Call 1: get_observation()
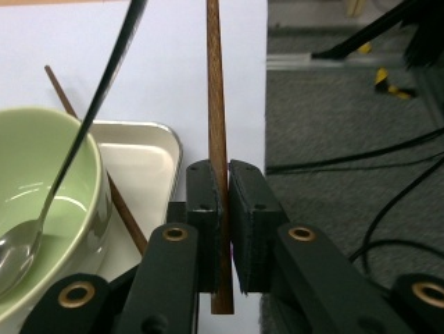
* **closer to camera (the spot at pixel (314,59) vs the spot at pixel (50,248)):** the spot at pixel (50,248)
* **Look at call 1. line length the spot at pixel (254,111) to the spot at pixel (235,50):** 81 millimetres
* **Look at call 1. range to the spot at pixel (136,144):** 224 millimetres
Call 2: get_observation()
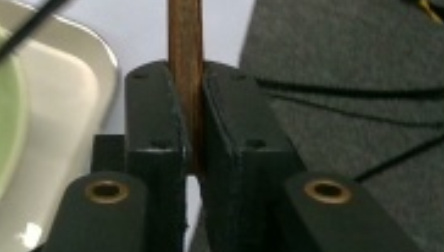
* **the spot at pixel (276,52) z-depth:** 1078 millimetres
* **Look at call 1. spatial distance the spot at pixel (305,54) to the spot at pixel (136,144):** 1193 millimetres
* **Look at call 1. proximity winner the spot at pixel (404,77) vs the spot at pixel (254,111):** the spot at pixel (254,111)
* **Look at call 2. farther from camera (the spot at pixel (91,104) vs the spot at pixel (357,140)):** the spot at pixel (357,140)
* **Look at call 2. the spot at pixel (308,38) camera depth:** 1116 millimetres
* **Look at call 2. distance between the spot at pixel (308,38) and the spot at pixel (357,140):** 227 millimetres
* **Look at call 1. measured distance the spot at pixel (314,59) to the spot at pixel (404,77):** 324 millimetres
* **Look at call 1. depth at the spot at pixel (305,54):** 1258 millimetres
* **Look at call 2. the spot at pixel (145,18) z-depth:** 281 millimetres
